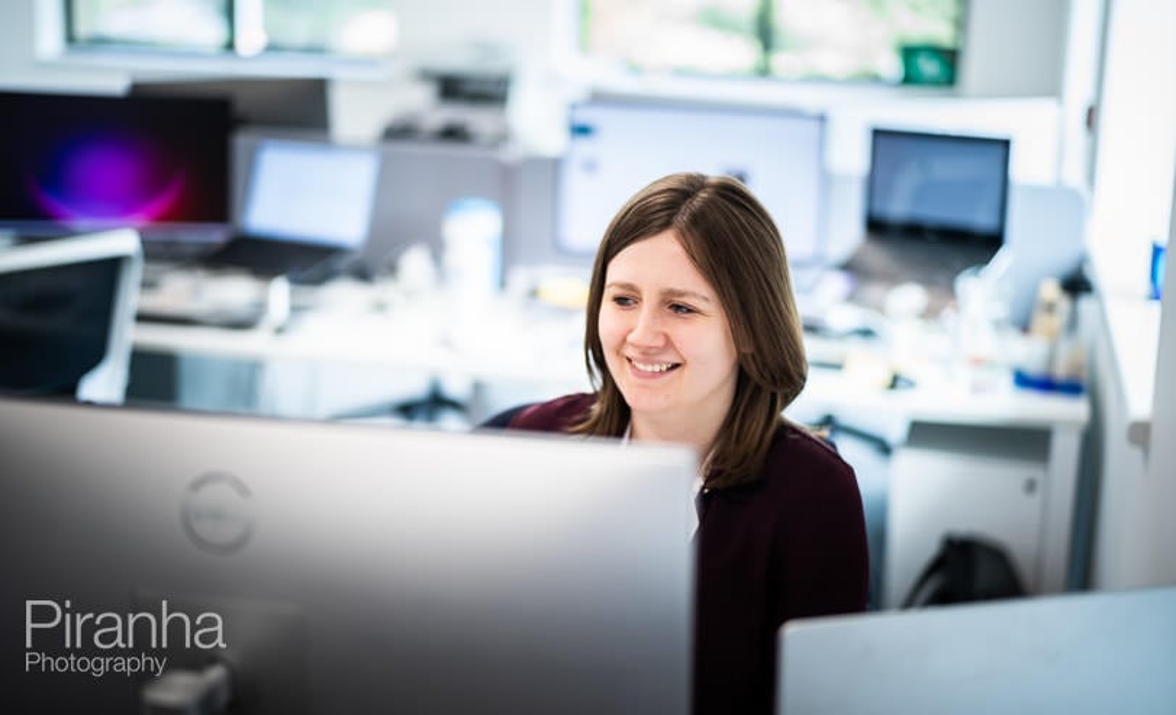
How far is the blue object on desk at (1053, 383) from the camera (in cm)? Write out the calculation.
Edge pixels: (1013, 377), (1084, 391)
Physical size ~ 15.3 cm
Size in the image = sqrt((1084 - 1013)**2 + (391 - 377)**2) = 72 px
Focal length ~ 1340 px
Depth = focal length * physical size / size in the image = 1340 * 15.3 / 72 = 284.8 cm
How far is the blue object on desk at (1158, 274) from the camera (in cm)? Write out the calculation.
Edge pixels: (1158, 242), (1155, 300)
Physical size ~ 8.7 cm
Size in the image = sqrt((1158 - 1155)**2 + (300 - 242)**2) = 58 px
Depth = focal length * physical size / size in the image = 1340 * 8.7 / 58 = 201.0 cm
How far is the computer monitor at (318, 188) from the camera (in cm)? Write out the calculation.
Edge pixels: (247, 183), (374, 201)
Physical size ~ 32.8 cm
Size in the image = sqrt((374 - 247)**2 + (201 - 183)**2) = 128 px
Depth = focal length * physical size / size in the image = 1340 * 32.8 / 128 = 343.4 cm
